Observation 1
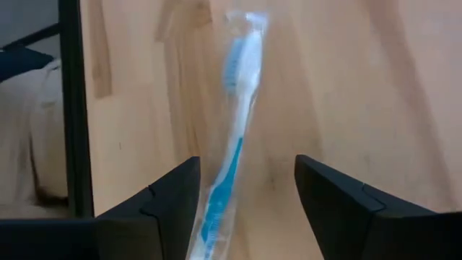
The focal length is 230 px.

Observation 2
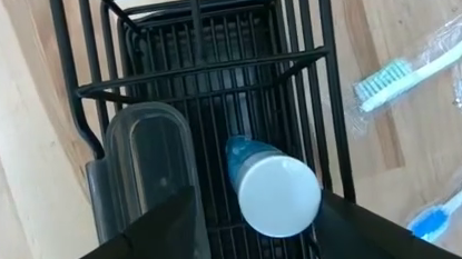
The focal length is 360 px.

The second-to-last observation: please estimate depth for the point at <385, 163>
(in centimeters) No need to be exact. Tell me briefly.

Estimated at 10 cm.

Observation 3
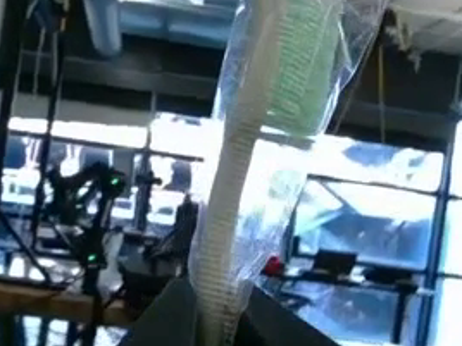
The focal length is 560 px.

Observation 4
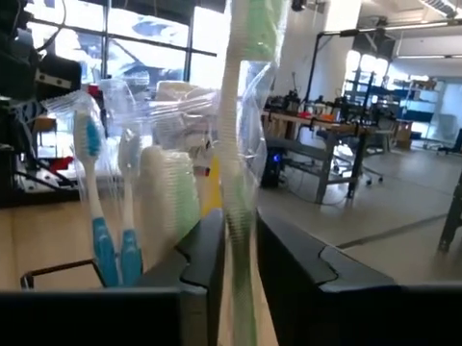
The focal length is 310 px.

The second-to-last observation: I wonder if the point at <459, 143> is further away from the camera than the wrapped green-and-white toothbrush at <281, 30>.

yes

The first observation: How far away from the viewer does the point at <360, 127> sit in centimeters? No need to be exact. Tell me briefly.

It's about 11 cm away.

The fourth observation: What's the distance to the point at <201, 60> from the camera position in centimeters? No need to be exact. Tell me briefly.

Roughly 465 cm from the viewpoint.

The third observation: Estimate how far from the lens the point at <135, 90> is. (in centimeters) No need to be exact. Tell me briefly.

433 cm, roughly.

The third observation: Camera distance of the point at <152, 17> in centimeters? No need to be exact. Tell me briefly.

Around 408 cm.

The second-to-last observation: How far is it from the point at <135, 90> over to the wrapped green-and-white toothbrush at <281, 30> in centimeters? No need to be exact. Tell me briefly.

Approximately 433 cm.

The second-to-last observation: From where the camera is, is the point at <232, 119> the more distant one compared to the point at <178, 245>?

no

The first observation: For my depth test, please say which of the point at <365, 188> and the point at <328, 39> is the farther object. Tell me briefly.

Probably the point at <328, 39>.

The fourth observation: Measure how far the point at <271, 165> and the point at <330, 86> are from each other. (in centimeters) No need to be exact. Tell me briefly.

159 cm or so.

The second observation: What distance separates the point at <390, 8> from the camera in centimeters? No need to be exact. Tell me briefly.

Looks like 25 cm.

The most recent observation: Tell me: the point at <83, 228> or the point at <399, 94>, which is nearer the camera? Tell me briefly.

The point at <83, 228> sits closer.

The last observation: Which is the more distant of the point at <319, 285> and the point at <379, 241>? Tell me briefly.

The point at <379, 241> is further.

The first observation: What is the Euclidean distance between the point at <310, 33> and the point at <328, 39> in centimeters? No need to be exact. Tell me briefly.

Approximately 1 cm.

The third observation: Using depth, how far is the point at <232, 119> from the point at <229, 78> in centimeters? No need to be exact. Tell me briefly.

Around 1 cm.

